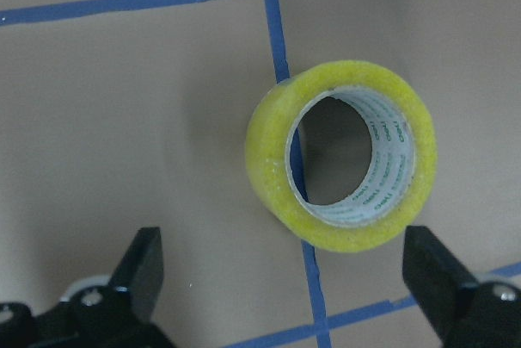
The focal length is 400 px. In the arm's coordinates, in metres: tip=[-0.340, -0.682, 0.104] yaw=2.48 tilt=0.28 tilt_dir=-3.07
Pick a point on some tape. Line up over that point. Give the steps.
Tape: at (267, 168)
Going straight down, the gripper lands at: (239, 195)
Error right in the picture ≈ 0.007 m
Error up in the picture ≈ 0.022 m
Picture right, in the arm's axes = (cos(yaw), sin(yaw)) = (cos(2.48), sin(2.48)) = (-0.789, 0.614)
Picture up, in the arm's axes = (-sin(yaw), cos(yaw)) = (-0.614, -0.789)
Move = error right · picture right + error up · picture up = 0.007 · (-0.789, 0.614) + 0.022 · (-0.614, -0.789) = (-0.019, -0.013) m
Target = tip + move = (-0.340, -0.682) + (-0.019, -0.013) = (-0.359, -0.695) m
Distance to move = √((-0.019)² + (-0.013)²) = 0.023 m
Lined up already (within 0.02 m)? 0.023 ≥ 0.02, so no
